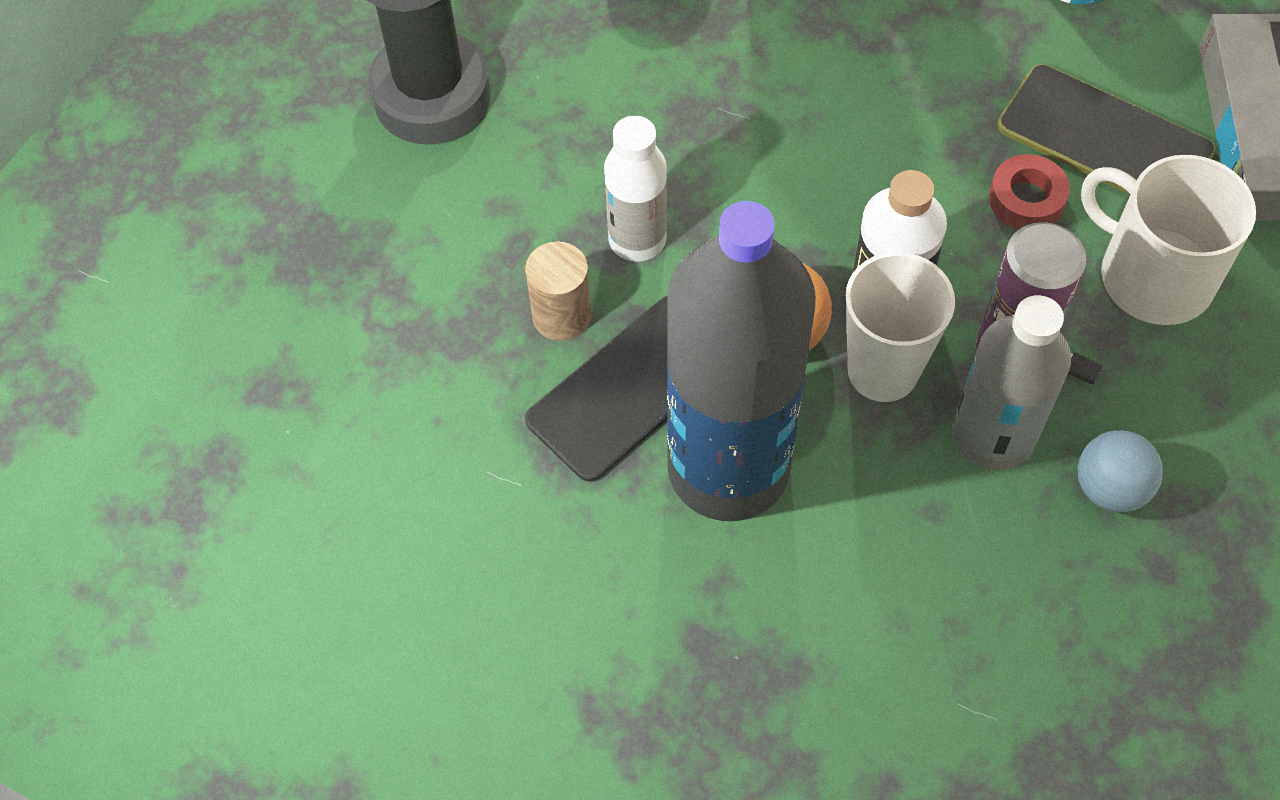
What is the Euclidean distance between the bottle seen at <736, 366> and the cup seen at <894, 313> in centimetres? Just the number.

26.9

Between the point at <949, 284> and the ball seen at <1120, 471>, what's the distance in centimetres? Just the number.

17.1

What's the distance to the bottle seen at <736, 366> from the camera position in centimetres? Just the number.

97.5

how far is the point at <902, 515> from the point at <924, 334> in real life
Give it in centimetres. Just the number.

13.2

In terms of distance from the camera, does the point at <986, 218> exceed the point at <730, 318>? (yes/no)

yes

